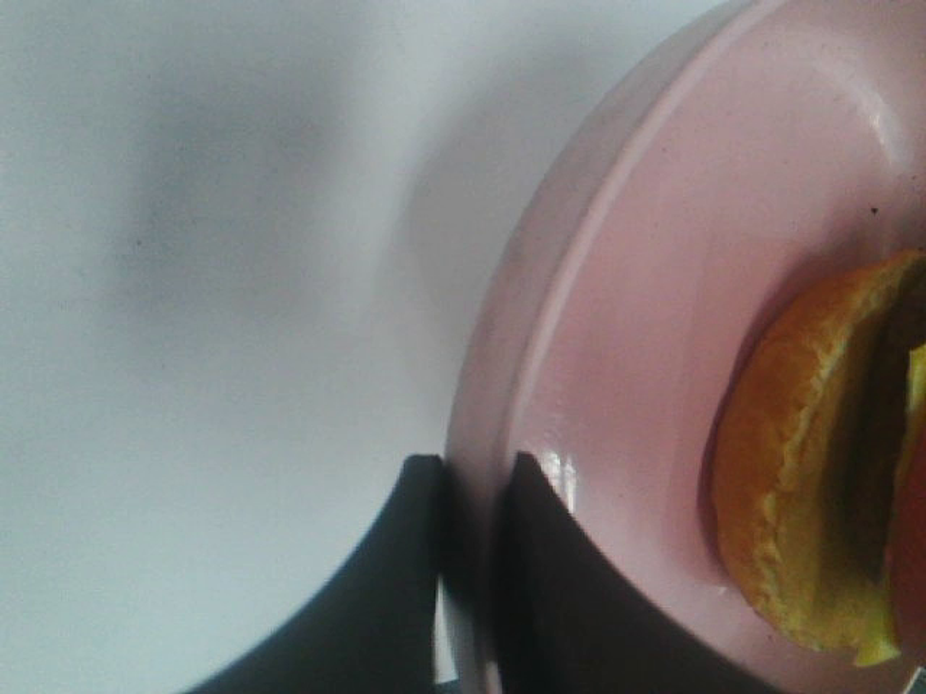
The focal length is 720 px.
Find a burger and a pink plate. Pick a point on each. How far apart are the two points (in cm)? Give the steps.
Burger: at (812, 461), depth: about 15.8 cm
Pink plate: at (651, 291), depth: about 15.1 cm
Difference across the image: about 5.2 cm
Depth difference = 15.8 - 15.1 = 0.7 cm
Straight-line distance = sqrt(difference across the image^2 + depth difference^2) = sqrt(5.2^2 + 0.7^2) = 5.2 cm
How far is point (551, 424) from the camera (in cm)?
13.8
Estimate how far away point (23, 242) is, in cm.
14.8
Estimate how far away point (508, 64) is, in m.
0.212
